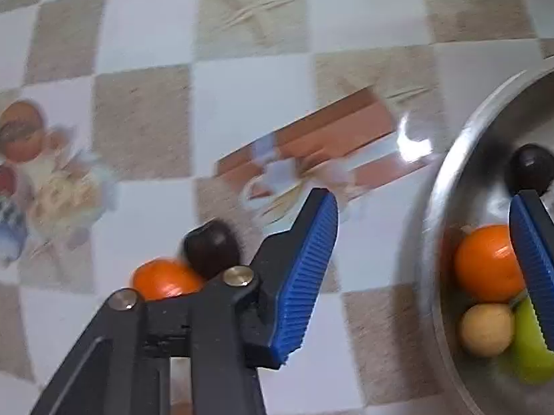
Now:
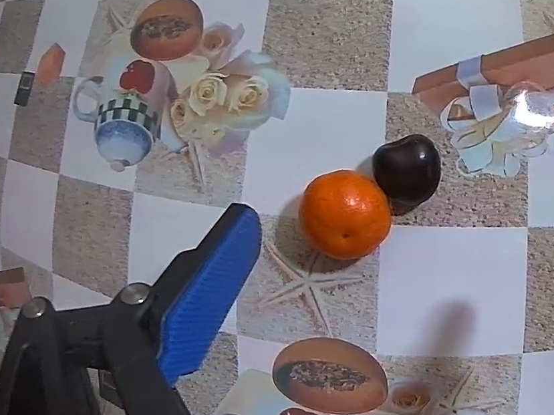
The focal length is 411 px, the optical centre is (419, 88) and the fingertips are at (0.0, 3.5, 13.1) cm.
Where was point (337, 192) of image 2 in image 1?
[152, 280]
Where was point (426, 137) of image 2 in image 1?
[225, 220]
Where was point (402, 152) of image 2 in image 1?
[200, 239]
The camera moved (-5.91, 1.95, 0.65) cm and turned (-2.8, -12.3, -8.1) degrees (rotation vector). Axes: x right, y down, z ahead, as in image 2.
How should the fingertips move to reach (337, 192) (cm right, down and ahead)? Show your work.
In image 1: (152, 280)
Lens distortion: too large to triangulate
Depth ~ 14.6 cm
Right of the camera = (x - centre x) * depth / focal length = (337 - 419) * 14.6 / 411 = -2.9 cm
Down from the camera = (y - centre y) * depth / focal length = (192 - 88) * 14.6 / 411 = 3.7 cm
From the fingertips = (right, down, depth) - fingertips = (-2.9, 3.7, 14.6) - (0.0, 3.5, 13.1) = (-2.9, 0.2, 1.5) cm
Between the fingers? maybe
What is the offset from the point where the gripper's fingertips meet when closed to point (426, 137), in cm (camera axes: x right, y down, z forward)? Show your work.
In image 1: (225, 220)
Lens distortion: too large to triangulate
Depth ~ 16.8 cm
Right of the camera = (x - centre x) * depth / focal length = (426 - 419) * 16.8 / 411 = 0.3 cm
Down from the camera = (y - centre y) * depth / focal length = (137 - 88) * 16.8 / 411 = 2.0 cm
From the fingertips = (right, down, depth) - fingertips = (0.3, 2.0, 16.8) - (0.0, 3.5, 13.1) = (0.3, -1.5, 3.7) cm
Between the fingers? no
